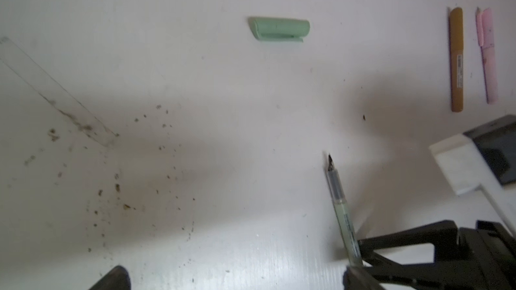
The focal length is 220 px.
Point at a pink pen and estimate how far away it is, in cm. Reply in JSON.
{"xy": [483, 17], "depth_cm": 33.4}
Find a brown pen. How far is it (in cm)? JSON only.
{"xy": [457, 43], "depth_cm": 30.0}
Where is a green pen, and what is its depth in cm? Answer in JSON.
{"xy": [340, 202], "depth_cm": 21.5}
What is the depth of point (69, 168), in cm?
14.2
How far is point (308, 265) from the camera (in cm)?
19.9
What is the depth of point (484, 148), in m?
0.13
